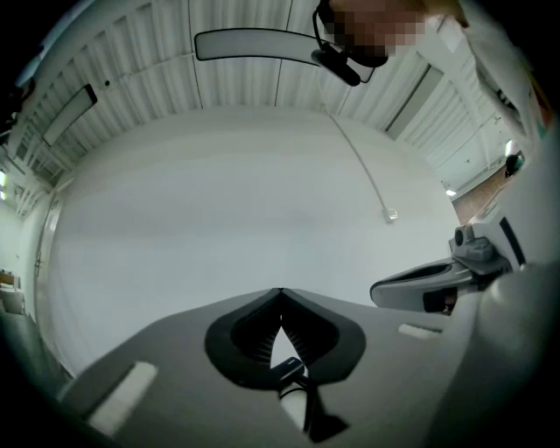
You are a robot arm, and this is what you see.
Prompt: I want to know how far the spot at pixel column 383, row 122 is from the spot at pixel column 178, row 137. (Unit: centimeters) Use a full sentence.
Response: The actual distance between the spot at pixel column 383, row 122 and the spot at pixel column 178, row 137 is close to 237.0cm.

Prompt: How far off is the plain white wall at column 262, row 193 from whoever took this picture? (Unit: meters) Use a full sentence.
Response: From the viewpoint of this photo, the plain white wall at column 262, row 193 is 0.640m away.

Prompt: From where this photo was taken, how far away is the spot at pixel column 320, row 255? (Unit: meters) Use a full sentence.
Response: Measured from the camera, the spot at pixel column 320, row 255 is 0.552m away.

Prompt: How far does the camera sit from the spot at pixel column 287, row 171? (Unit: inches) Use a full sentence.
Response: The spot at pixel column 287, row 171 appears at a camera distance of 28.3in.

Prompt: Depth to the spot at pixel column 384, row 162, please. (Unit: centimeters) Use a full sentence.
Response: Measured from the camera, the spot at pixel column 384, row 162 is 94.3cm away.

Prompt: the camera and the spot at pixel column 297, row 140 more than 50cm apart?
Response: yep

